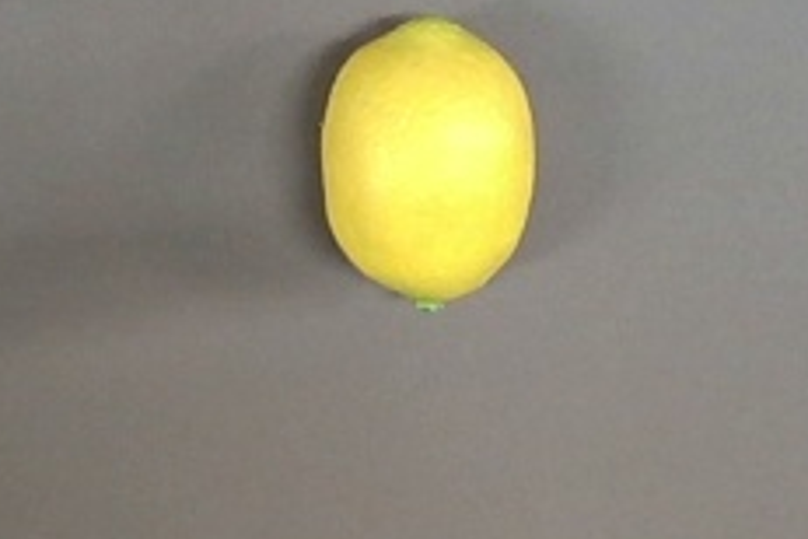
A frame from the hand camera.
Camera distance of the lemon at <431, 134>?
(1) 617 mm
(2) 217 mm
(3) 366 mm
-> (3)
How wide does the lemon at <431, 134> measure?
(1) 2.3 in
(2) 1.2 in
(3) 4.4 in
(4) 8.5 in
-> (1)
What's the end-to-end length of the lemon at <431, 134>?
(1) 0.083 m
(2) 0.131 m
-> (1)
